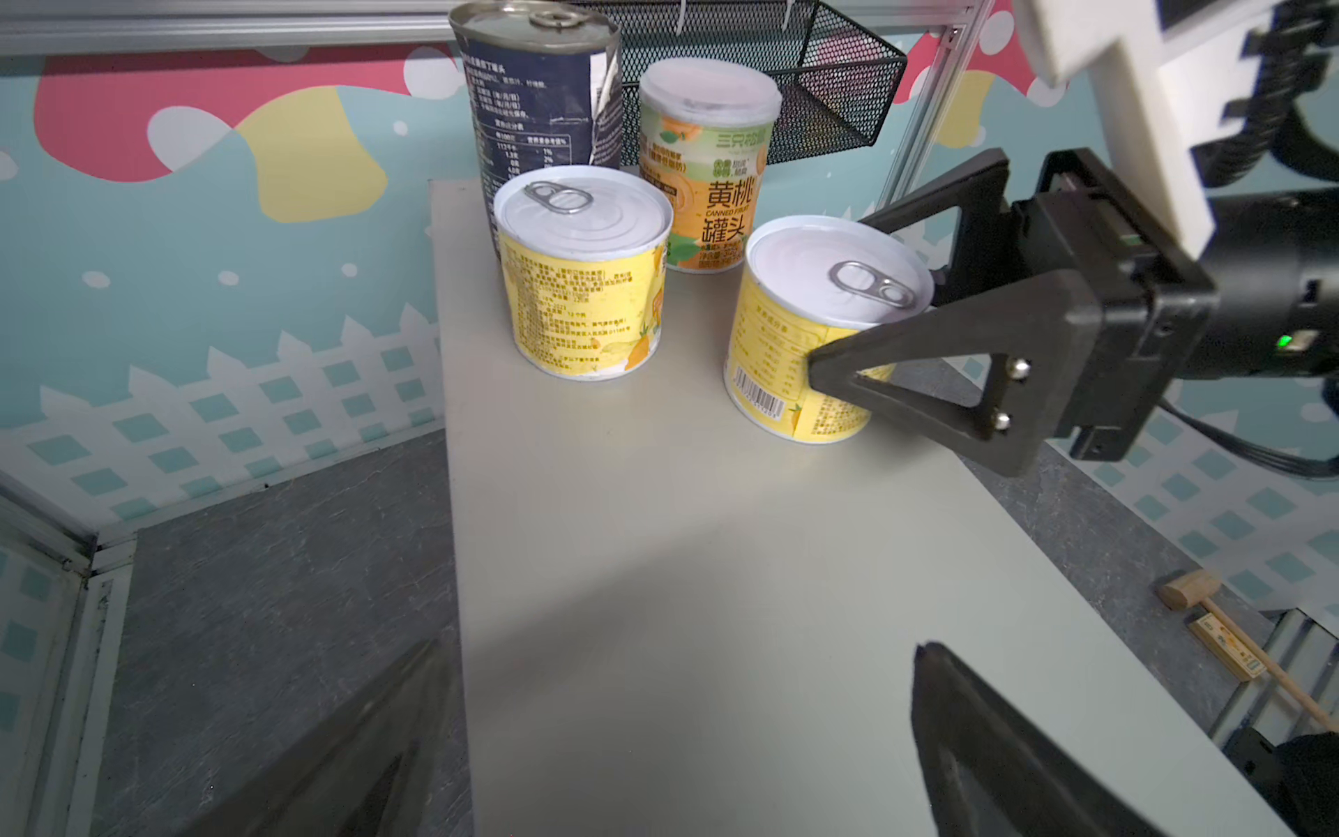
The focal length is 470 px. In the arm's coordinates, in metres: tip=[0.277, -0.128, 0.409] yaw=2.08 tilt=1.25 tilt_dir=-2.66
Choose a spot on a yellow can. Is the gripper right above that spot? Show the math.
Yellow can: at (834, 280)
Going straight down, the gripper lands at: (659, 739)
Offset right in the picture ≈ 0.063 m
Offset up in the picture ≈ 0.131 m
Picture right, in the arm's axes = (cos(yaw), sin(yaw)) = (cos(2.08), sin(2.08)) = (-0.487, 0.873)
Picture up, in the arm's axes = (-sin(yaw), cos(yaw)) = (-0.873, -0.487)
Move = offset right × picture right + offset up × picture up = 0.063 × (-0.487, 0.873) + 0.131 × (-0.873, -0.487) = (-0.145, -0.009) m
Goal = tip + move = (0.277, -0.128) + (-0.145, -0.009) = (0.132, -0.137) m
Length of the move = √((-0.145)² + (-0.009)²) = 0.145 m
Lined up (within 0.02 m)? 0.145 ≥ 0.02, so no
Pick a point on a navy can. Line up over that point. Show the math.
Navy can: at (537, 50)
Going straight down, the gripper lands at: (659, 739)
Offset right in the picture ≈ -0.060 m
Offset up in the picture ≈ 0.200 m
Picture right, in the arm's axes = (cos(yaw), sin(yaw)) = (cos(2.08), sin(2.08)) = (-0.487, 0.873)
Picture up, in the arm's axes = (-sin(yaw), cos(yaw)) = (-0.873, -0.487)
Move = offset right × picture right + offset up × picture up = -0.060 × (-0.487, 0.873) + 0.200 × (-0.873, -0.487) = (-0.145, -0.150) m
Goal = tip + move = (0.277, -0.128) + (-0.145, -0.150) = (0.132, -0.278) m
Length of the move = √((-0.145)² + (-0.150)²) = 0.209 m
Lined up to begin with (within 0.02 m)? 0.209 ≥ 0.02, so no
